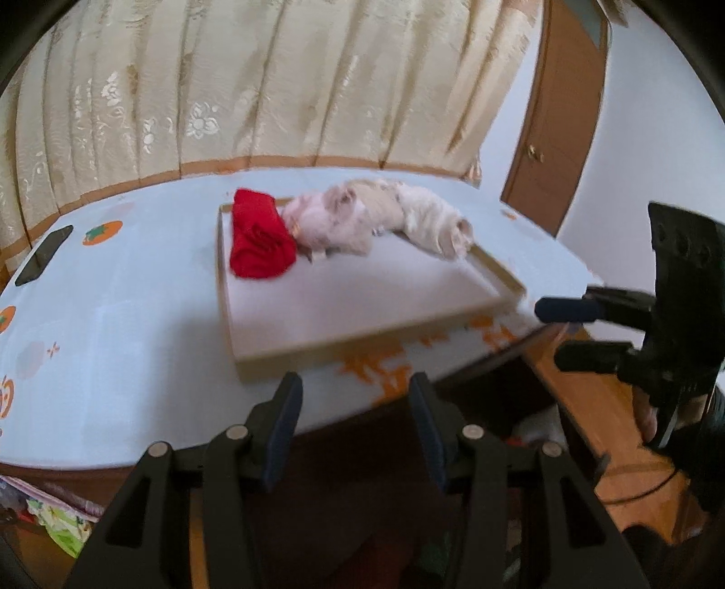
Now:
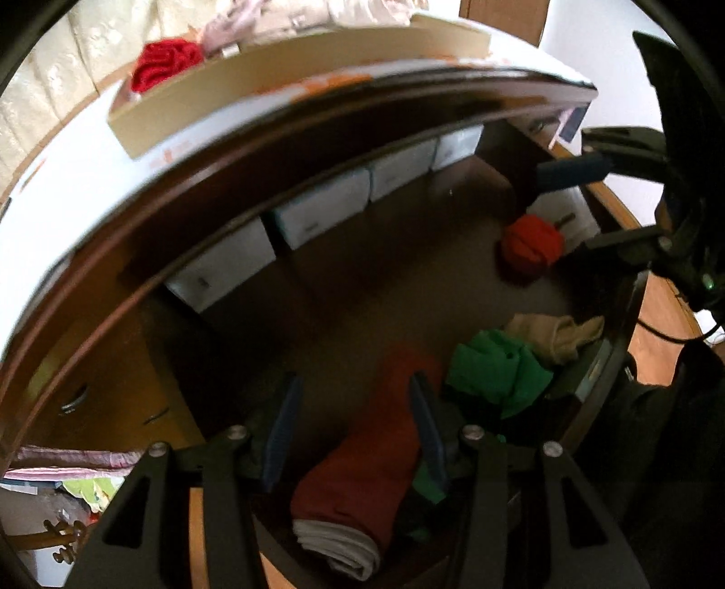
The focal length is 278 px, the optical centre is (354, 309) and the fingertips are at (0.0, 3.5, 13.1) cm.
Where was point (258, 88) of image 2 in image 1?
[345, 357]
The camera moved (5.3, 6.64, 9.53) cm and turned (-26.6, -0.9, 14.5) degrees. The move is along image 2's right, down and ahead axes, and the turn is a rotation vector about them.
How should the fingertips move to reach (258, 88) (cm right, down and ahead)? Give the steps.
Same point in image 1: (345, 357)
Lens distortion: too large to triangulate
Estimated depth ≈ 11.1 cm
Right of the camera ≈ -5.4 cm
Down from the camera ≈ -12.4 cm
From the fingertips = (right, down, depth) - fingertips = (-5.4, -12.4, 11.1) - (0.0, 3.5, 13.1) = (-5.4, -15.9, -2.0) cm
Between the fingers? no
